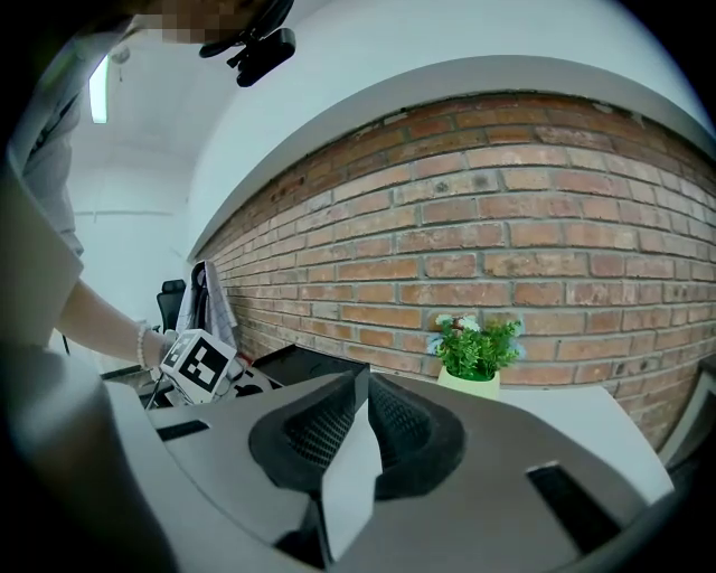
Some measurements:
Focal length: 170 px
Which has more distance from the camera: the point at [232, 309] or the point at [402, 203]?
the point at [232, 309]
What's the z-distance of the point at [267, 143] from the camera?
16.5 in
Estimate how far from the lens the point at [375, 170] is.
15.6 in
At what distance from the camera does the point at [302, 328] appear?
23.9 in
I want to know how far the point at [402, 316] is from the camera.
15.8 in
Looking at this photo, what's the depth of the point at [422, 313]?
14.7 in
